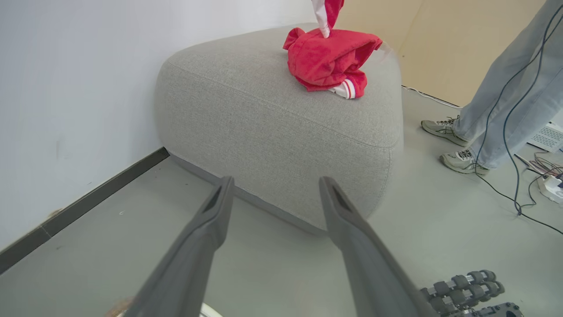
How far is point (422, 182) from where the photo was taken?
32.99 inches

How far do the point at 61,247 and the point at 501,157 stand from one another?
4.785 ft

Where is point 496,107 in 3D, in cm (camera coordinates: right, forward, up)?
(94.8, 90.9, 20.5)

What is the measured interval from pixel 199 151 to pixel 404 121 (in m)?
1.187

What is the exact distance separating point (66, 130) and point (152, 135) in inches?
8.08

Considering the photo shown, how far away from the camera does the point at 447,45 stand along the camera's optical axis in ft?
4.637

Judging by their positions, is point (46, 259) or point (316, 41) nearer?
point (316, 41)

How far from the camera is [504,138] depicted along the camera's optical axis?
83.0 centimetres

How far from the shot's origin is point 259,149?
405 mm

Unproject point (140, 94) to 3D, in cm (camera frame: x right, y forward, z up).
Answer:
(-32.5, 48.7, 13.5)

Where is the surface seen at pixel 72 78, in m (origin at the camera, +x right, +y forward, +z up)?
(-0.359, 0.350, 0.130)

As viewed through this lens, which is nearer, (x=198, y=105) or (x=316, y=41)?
(x=316, y=41)

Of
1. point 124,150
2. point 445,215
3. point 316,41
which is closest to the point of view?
point 316,41

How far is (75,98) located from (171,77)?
6.66 inches

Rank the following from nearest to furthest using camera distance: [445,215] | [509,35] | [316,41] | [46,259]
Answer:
[316,41]
[46,259]
[445,215]
[509,35]

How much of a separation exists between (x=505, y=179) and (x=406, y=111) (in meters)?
0.605

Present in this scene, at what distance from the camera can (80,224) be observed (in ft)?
1.509

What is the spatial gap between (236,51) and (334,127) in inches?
10.90

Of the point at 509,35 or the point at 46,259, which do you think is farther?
the point at 509,35

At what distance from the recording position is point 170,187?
583mm

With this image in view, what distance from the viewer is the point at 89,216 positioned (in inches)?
18.78

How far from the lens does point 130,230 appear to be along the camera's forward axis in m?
0.476

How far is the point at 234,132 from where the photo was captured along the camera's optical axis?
1.342 ft
